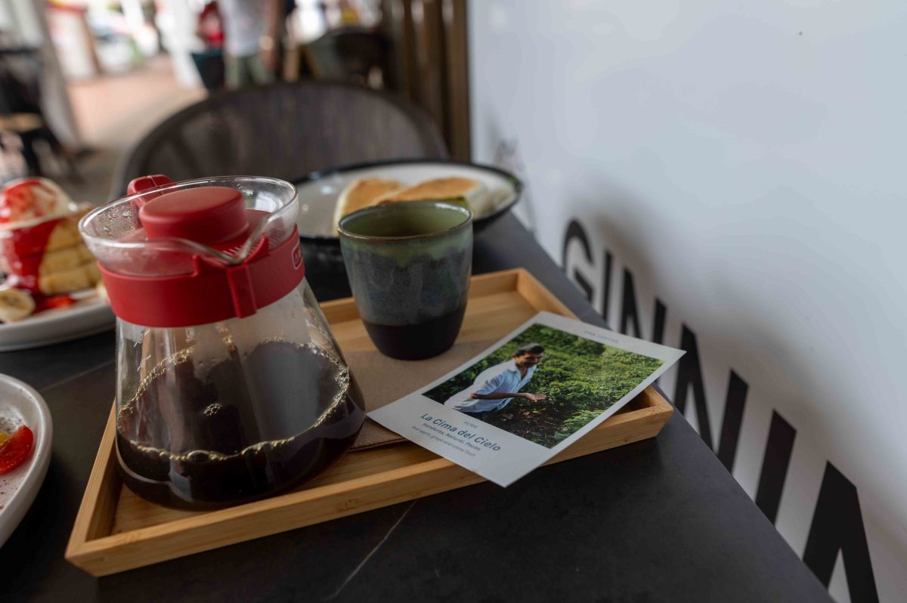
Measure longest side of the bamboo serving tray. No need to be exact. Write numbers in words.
eleven inches

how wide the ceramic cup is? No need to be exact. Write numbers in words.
three inches

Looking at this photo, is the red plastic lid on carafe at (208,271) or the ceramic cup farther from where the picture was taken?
the ceramic cup

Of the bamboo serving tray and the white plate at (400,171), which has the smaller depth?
the bamboo serving tray

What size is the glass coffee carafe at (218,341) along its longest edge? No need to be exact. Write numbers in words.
six inches

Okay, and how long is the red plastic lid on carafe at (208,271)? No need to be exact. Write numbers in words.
three inches

